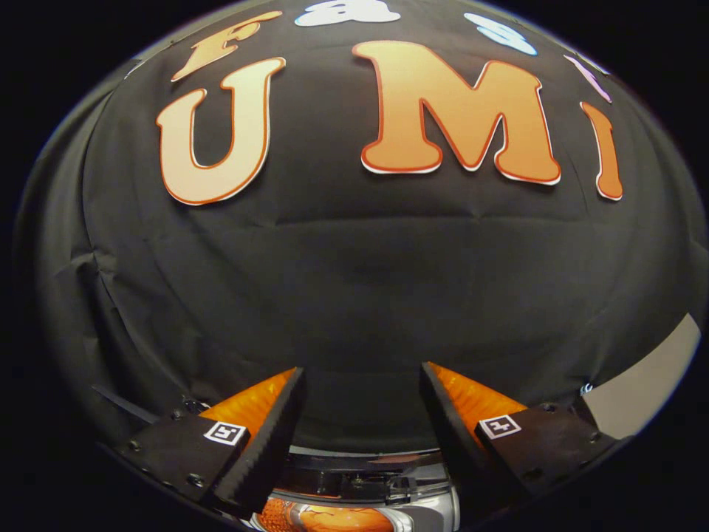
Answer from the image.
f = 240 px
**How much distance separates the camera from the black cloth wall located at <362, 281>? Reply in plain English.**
It's about 36.3 centimetres away.

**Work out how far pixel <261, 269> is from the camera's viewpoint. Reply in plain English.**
Roughly 37.1 centimetres from the viewpoint.

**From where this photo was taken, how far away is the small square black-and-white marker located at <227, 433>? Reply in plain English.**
5.9 centimetres from the camera.

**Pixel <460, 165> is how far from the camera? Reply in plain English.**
That's 29.3 centimetres.

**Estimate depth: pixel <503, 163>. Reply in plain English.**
28.5 centimetres or so.

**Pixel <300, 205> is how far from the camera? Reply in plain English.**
Depth: 33.1 centimetres.

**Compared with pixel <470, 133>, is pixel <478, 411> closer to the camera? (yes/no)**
Yes

